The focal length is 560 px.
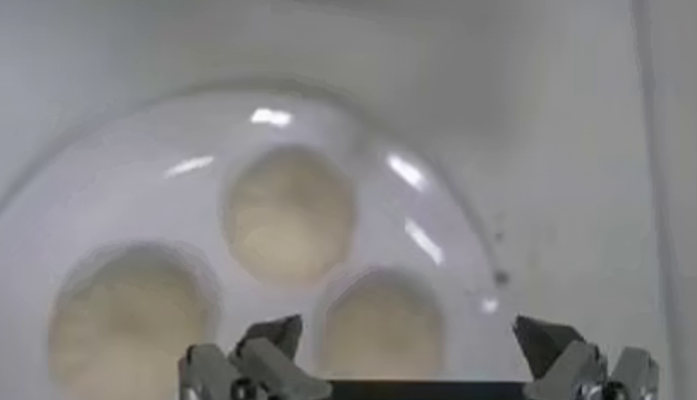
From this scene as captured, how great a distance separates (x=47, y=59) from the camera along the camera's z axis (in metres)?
0.35

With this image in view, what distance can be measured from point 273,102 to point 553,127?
19.8cm

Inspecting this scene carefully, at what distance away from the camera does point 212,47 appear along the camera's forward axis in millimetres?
362

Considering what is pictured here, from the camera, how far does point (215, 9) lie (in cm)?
36.7

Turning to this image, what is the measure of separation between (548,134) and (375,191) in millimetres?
136

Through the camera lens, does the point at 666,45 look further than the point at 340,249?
Yes

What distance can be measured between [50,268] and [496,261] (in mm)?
266

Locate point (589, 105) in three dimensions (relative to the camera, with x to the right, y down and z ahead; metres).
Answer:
(0.177, -0.069, 0.400)

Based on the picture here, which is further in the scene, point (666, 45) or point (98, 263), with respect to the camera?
point (666, 45)

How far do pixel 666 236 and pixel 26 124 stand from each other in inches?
16.93

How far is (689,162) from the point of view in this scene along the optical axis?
40.7 centimetres

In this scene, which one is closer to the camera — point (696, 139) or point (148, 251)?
point (148, 251)

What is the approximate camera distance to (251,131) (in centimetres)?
34.7

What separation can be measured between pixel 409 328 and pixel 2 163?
10.16 inches

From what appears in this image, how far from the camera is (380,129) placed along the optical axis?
35.4 centimetres

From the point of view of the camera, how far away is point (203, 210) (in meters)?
0.34

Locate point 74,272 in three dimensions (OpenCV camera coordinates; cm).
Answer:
(-15.2, 4.0, 32.3)

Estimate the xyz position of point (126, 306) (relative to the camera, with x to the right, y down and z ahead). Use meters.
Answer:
(-0.126, 0.060, 0.328)

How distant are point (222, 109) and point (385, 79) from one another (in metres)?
0.11

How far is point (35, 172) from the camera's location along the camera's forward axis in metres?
0.34

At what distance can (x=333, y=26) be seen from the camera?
1.237 ft
